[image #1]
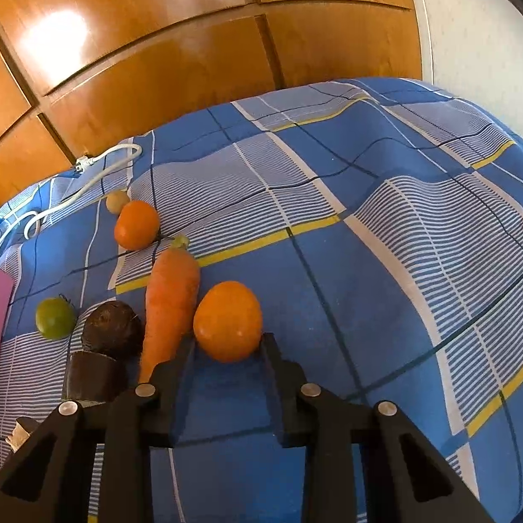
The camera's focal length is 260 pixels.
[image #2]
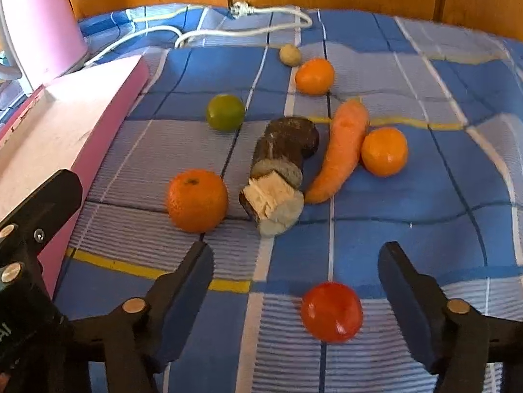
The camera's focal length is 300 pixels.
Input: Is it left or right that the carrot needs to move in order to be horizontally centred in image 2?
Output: left
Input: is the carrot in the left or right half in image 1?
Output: left
